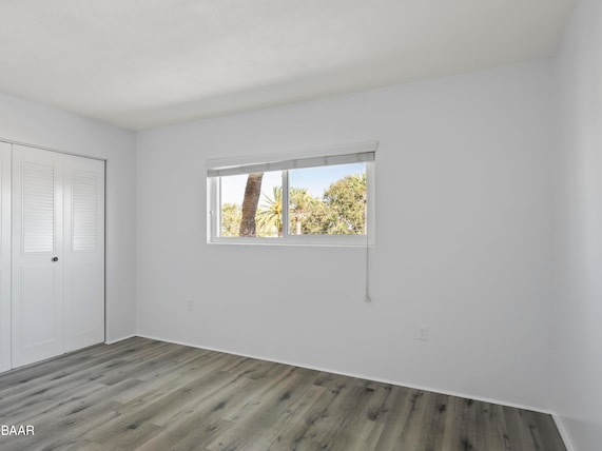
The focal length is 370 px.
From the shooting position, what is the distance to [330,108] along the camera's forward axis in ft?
10.5

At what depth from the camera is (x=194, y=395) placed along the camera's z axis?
2688 millimetres

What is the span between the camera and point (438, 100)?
2.84 m

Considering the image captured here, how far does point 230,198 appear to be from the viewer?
383cm

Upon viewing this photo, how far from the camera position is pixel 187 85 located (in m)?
2.92

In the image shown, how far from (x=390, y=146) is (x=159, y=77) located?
6.14 ft

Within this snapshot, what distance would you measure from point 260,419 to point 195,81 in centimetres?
249

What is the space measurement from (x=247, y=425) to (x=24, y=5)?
2672mm

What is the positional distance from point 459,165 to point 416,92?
0.67 metres

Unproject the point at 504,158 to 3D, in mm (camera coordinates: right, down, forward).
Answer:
(1425, -470, 2644)

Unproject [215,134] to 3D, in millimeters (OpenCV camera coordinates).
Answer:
(-879, -936, 3747)

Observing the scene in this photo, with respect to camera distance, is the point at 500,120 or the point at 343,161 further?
the point at 343,161

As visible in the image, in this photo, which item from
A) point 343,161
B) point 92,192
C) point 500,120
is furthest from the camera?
point 92,192

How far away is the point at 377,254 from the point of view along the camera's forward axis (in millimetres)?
3027

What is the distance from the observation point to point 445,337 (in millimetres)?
2787

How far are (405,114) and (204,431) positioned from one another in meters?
2.66

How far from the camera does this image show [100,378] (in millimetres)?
2942

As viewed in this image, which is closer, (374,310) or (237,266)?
(374,310)

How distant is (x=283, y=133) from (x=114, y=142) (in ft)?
6.48

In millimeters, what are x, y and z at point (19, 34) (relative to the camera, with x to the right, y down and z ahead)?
(-1663, -1130, 2112)

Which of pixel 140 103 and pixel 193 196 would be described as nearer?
pixel 140 103

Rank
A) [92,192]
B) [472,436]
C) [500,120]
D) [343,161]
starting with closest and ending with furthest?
1. [472,436]
2. [500,120]
3. [343,161]
4. [92,192]

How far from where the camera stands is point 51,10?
6.21 ft
